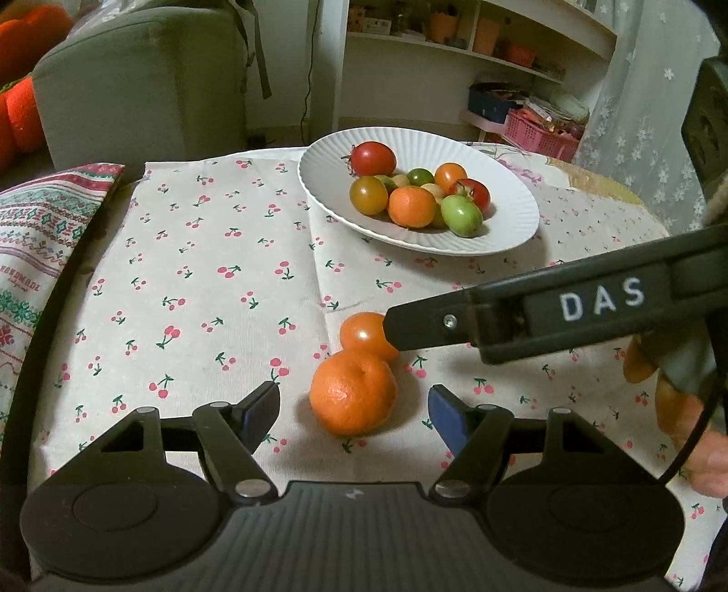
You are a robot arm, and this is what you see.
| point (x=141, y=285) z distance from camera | 22cm. |
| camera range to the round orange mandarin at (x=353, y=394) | 15cm. |
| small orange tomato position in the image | (x=364, y=335) |
